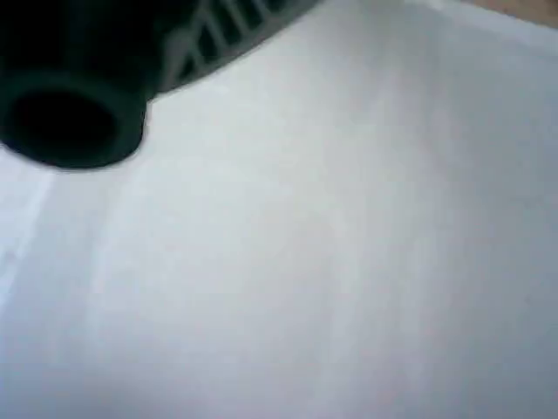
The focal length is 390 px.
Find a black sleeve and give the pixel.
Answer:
(71, 122)

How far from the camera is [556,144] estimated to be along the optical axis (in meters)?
0.19
